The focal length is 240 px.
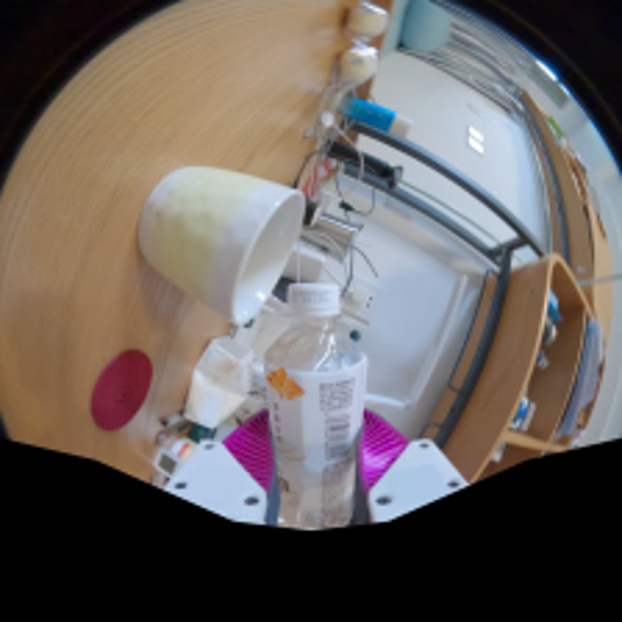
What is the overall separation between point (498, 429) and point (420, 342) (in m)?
0.298

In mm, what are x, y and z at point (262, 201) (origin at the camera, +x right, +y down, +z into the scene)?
(-23, -51, 104)

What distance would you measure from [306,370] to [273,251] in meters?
0.111

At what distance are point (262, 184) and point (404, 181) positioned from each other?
1.896 ft

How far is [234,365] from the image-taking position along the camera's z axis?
312 millimetres

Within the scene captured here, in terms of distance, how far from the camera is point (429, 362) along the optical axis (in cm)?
45.7

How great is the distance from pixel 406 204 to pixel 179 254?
0.590 metres

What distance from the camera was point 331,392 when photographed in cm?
9.8

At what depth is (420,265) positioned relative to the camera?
1.846ft

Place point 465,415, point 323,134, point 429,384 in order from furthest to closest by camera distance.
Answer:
1. point 429,384
2. point 465,415
3. point 323,134

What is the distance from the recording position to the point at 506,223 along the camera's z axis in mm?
379

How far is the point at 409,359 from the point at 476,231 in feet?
1.393

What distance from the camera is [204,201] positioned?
10.5cm

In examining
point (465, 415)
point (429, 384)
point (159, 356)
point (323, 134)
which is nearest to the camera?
point (159, 356)

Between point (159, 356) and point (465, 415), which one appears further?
point (465, 415)

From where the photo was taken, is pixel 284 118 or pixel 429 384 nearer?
pixel 284 118

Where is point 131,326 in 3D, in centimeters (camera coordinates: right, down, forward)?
(-13.8, 1.3, 14.7)

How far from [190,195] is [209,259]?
0.041 metres

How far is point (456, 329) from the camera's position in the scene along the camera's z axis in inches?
21.72

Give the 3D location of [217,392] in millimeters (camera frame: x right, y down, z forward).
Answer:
(-137, 120, 318)

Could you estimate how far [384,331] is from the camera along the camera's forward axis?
548 mm

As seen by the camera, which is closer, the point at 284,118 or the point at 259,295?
the point at 259,295

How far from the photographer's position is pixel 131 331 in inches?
5.83
